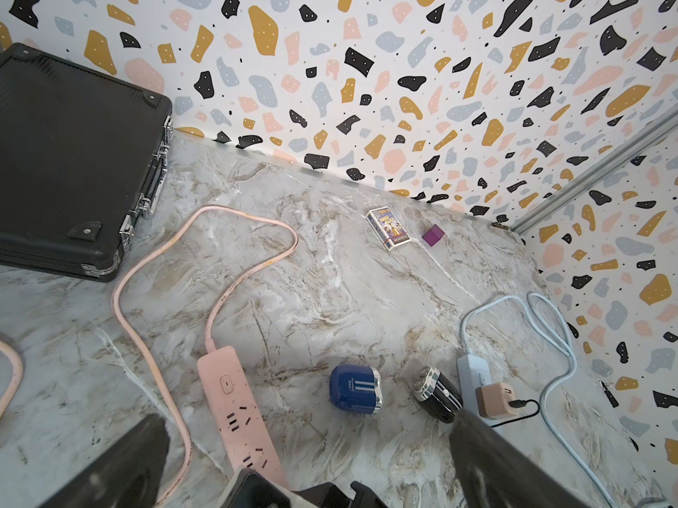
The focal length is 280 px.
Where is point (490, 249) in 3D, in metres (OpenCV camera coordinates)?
(0.383, -0.009, 0.776)

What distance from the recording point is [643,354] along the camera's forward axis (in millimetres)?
673

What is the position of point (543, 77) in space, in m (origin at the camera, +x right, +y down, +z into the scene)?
(0.373, -0.304, 0.582)

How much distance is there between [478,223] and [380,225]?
372 millimetres

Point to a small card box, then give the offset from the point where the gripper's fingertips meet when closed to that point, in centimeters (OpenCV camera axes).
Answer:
(389, 228), offset (10.8, -10.0, 50.3)

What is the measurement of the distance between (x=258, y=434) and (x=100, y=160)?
35.6 cm

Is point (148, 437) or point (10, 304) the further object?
point (10, 304)

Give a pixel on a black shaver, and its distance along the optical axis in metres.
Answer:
(435, 396), 0.417 metres

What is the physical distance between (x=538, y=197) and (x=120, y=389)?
100.2 cm

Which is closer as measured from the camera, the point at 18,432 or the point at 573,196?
the point at 18,432

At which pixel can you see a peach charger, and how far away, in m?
(493, 401), 0.429 m

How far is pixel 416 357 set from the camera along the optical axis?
47.7 centimetres

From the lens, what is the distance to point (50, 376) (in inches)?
9.74

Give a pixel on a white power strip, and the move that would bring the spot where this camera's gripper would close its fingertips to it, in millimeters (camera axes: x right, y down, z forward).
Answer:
[469, 368], offset (219, 123, 390)

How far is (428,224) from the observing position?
70.3 cm

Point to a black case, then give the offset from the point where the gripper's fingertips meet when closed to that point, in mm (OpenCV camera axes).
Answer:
[26,167], offset (-330, -143, 185)

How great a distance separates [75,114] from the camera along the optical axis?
1.115ft

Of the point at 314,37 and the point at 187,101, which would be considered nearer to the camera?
the point at 314,37

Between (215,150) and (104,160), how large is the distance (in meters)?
0.201

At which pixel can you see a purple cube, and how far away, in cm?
(433, 235), 64.8 cm

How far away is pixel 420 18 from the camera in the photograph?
462mm

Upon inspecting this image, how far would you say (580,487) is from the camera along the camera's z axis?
494 millimetres

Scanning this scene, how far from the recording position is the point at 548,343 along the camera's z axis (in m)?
0.667
